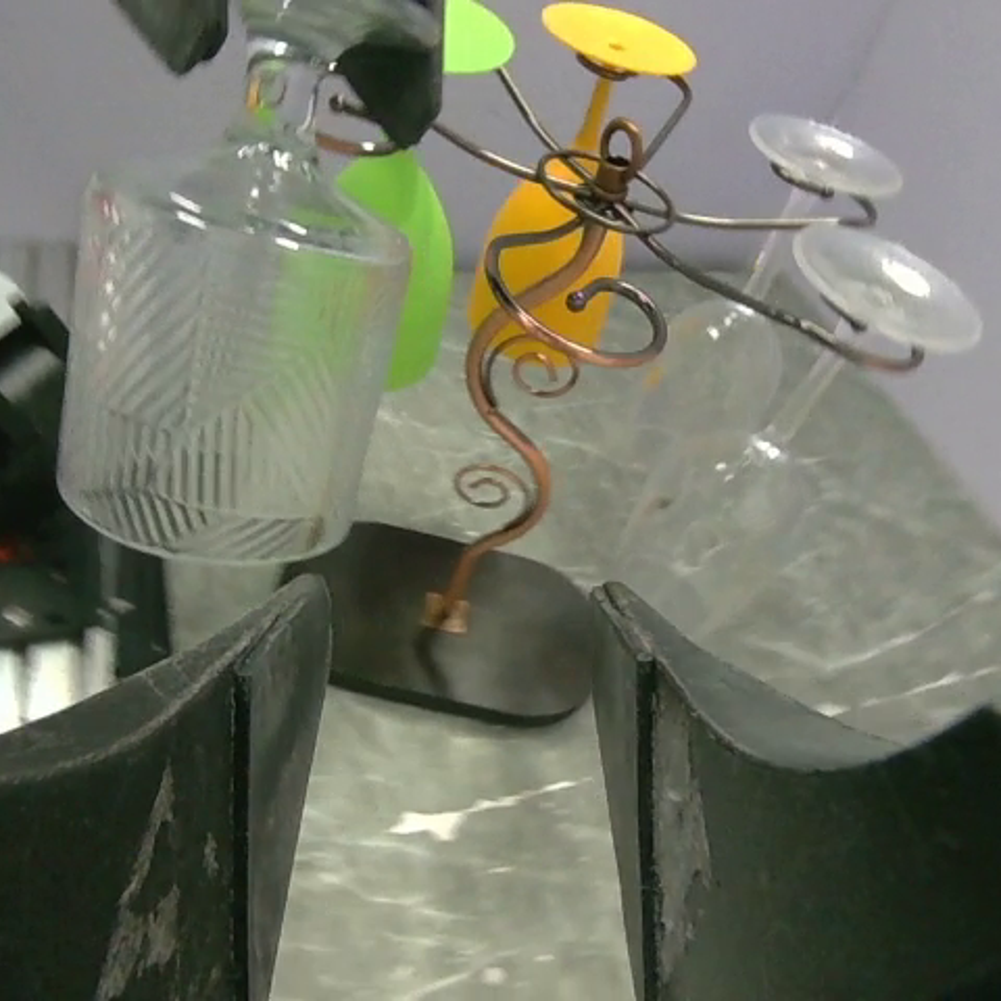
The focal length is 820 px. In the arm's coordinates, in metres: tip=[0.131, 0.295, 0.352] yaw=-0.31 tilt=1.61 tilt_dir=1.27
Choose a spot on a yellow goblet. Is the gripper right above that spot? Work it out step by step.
Yellow goblet: at (616, 42)
Spot straight below the gripper: (355, 982)
Gap right in the picture: about 0.060 m
Gap up in the picture: about 0.320 m
Picture right, in the arm's axes = (cos(yaw), sin(yaw)) = (cos(-0.31), sin(-0.31)) = (0.952, -0.305)
Picture up, in the arm's axes = (-sin(yaw), cos(yaw)) = (0.305, 0.952)
Move = gap right * picture right + gap up * picture up = 0.060 * (0.952, -0.305) + 0.320 * (0.305, 0.952) = (0.155, 0.286) m
Goal = tip + move = (0.131, 0.295) + (0.155, 0.286) = (0.286, 0.581) m
Distance to move = sqrt(0.155^2 + 0.286^2) = 0.325 m
Lined up (within 0.02 m)? 0.325 >= 0.02, so no
